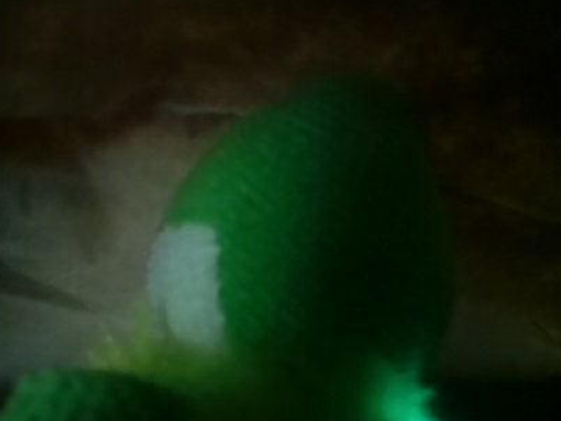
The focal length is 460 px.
1. In three-dimensional space, how far apart are point (385,22) and point (371,56)?
0.2 inches
2. Check whether the distance from the camera to point (446,120) exceeds 2.3 inches. Yes or no?
yes
3. Depth to point (192,136), please.
3.1 inches
4. In three-dimensional space, how far apart are point (446,120) and point (192,136)?
1.7 inches
5. Give an estimate of the distance between point (378,49) and point (338,38).
0.3 inches
6. How far from the camera would you say point (385,22) is?
3.1 inches
7. Checking: how far is point (338,38) from my camera right now?
3.1 inches
